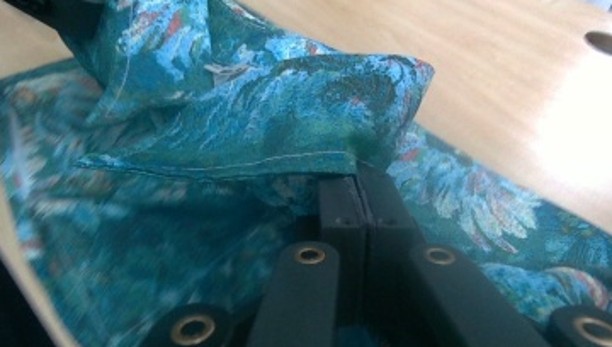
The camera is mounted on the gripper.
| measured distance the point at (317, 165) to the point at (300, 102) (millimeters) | 18 |
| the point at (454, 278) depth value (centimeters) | 6.3 |
